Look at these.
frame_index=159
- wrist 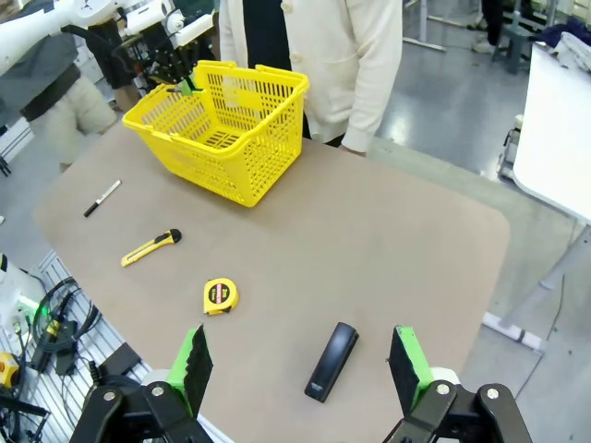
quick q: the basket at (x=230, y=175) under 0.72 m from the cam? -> yes
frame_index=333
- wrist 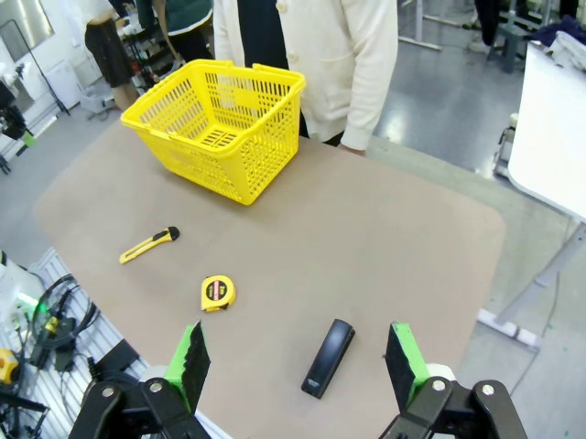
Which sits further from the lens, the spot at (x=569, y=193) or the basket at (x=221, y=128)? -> the basket at (x=221, y=128)
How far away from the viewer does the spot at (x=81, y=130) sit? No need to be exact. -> 2.87 m
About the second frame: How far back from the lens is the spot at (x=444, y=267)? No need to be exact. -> 0.53 m
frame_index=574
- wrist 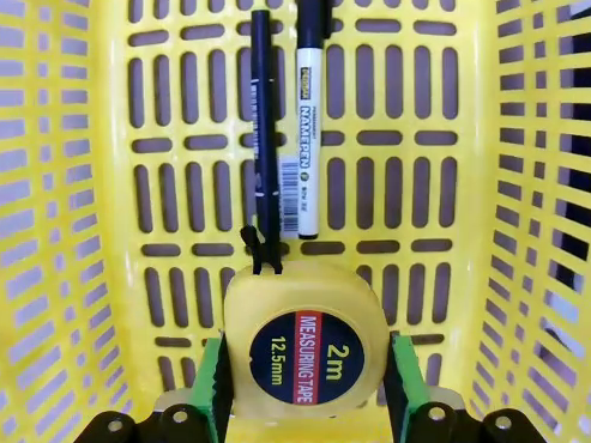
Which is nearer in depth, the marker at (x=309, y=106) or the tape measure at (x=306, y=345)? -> the tape measure
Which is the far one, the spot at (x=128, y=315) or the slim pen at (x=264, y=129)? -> the spot at (x=128, y=315)
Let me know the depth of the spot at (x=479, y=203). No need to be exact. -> 0.20 m
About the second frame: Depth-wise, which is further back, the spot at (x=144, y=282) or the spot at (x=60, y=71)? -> the spot at (x=60, y=71)
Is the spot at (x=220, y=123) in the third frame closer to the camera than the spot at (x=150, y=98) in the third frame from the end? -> yes
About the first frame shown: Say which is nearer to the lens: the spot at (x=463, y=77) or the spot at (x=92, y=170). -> the spot at (x=92, y=170)
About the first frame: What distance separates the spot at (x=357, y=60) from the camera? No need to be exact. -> 0.67 m
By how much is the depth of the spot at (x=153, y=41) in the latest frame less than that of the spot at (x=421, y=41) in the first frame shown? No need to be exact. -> 2.65 m
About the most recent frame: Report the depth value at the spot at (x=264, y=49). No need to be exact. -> 0.18 m
